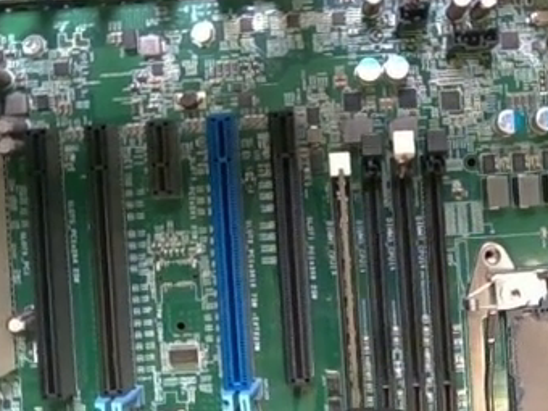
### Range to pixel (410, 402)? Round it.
About 21 centimeters

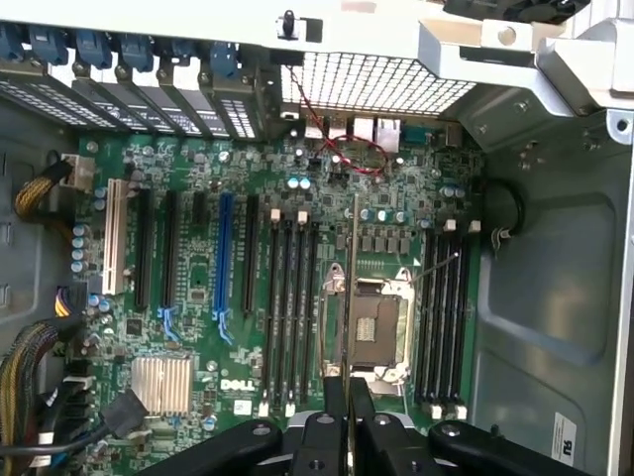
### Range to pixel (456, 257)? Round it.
About 31 centimeters

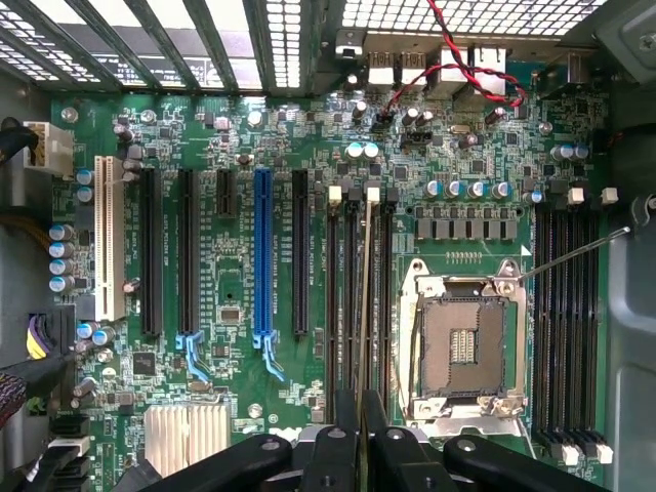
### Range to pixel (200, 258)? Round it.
About 23 centimeters

